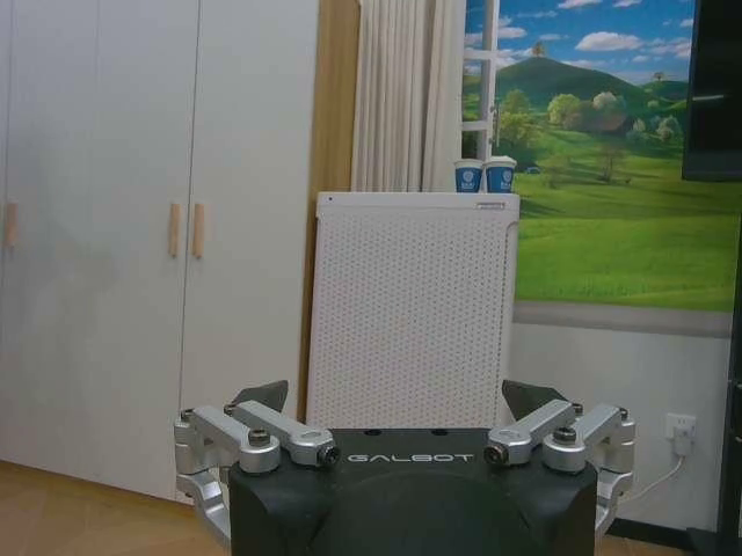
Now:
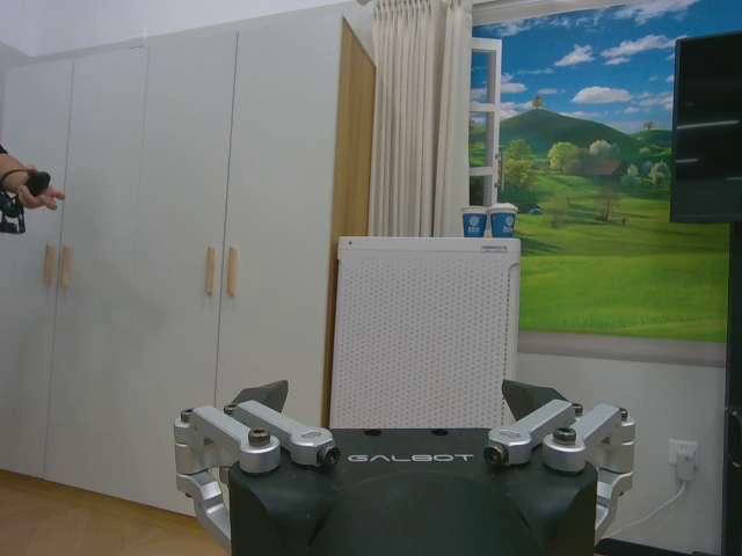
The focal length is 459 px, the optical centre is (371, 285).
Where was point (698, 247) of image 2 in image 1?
[706, 209]
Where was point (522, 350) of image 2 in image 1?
[517, 319]
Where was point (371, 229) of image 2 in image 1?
[354, 185]
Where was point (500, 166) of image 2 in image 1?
[495, 120]
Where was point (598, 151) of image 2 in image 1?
[603, 104]
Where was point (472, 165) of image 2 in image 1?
[465, 118]
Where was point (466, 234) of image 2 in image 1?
[459, 190]
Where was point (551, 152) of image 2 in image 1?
[551, 105]
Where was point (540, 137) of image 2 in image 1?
[540, 88]
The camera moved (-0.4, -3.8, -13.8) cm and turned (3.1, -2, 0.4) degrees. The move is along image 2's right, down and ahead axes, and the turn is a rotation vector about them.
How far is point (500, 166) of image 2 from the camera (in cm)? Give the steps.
Same point in image 1: (495, 120)
Lens distortion: small
With the camera's turn undone = (495, 120) rotated by (-3.1, 2, -0.4) degrees = (509, 145)
Parallax in y = 145 - 166 = -21 px
Pixels from centre = 145 - 285 = -140 px
Depth = (focal length * move down - pixels from centre * move ahead) / parallax = (459 * (-3.8) - (-140) * (-13.8)) / (-21) = (-1744.2 - 1932) / (-21) = -3676.2 / (-21) = 175.1 cm
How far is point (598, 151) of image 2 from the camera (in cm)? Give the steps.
Same point in image 1: (603, 104)
Lens distortion: small
With the camera's turn undone = (603, 104) rotated by (-3.1, 2, -0.4) degrees = (617, 127)
Parallax in y = 127 - 151 = -24 px
Pixels from centre = 127 - 285 = -158 px
Depth = (focal length * move down - pixels from centre * move ahead) / parallax = (459 * (-3.8) - (-158) * (-13.8)) / (-24) = (-1744.2 - 2180.4) / (-24) = -3924.6 / (-24) = 163.5 cm
